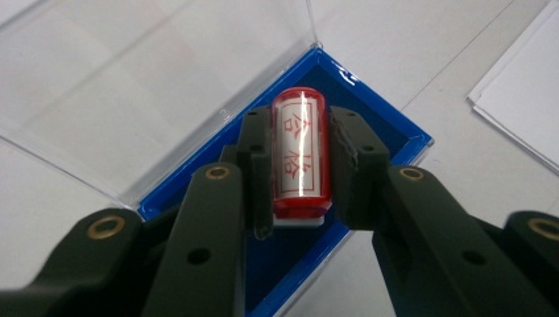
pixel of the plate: plate not visible
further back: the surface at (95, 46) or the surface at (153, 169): the surface at (95, 46)
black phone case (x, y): can't see any black phone case
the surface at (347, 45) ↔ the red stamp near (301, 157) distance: 11.8 centimeters
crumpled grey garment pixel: crumpled grey garment not found
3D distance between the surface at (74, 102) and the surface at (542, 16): 30.4 centimeters
